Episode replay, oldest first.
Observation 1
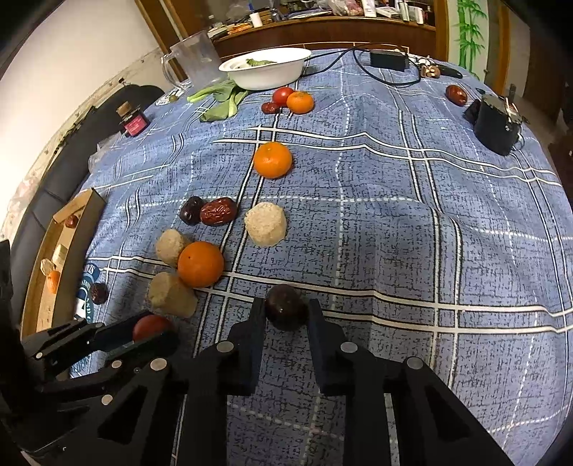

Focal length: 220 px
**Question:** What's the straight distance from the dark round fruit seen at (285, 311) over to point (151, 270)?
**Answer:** Around 13.9 centimetres.

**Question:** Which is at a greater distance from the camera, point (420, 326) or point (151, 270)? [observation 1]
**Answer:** I'd go with point (151, 270).

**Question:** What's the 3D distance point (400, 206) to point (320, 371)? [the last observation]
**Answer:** Roughly 11.3 centimetres in a straight line.

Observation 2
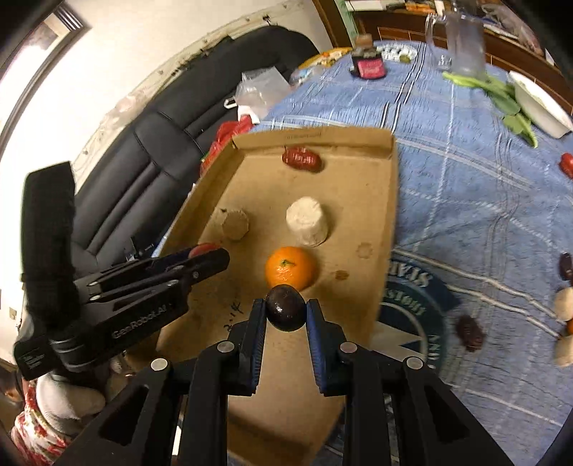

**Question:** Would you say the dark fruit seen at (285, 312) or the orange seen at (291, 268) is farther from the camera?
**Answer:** The orange is the more distant one.

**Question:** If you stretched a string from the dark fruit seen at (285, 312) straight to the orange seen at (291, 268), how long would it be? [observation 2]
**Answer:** It comes to 5.0 centimetres.

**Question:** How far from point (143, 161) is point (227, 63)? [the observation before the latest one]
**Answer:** It's about 22.2 centimetres.

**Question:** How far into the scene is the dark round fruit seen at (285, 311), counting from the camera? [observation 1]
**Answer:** About 11.1 centimetres from the camera.

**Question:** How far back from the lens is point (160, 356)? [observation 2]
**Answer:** The camera is 19.4 centimetres from point (160, 356).

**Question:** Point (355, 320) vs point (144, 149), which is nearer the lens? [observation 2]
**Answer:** Pretty sure it's point (355, 320).

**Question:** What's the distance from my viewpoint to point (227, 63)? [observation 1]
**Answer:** Around 27.3 centimetres.

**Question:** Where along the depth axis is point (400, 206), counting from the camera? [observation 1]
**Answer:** Around 12.9 centimetres.

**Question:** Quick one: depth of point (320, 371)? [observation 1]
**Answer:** Its depth is about 7.2 centimetres.

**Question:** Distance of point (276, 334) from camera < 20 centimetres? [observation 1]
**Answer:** yes

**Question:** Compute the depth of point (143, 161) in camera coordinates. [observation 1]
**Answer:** Close to 29.0 centimetres.

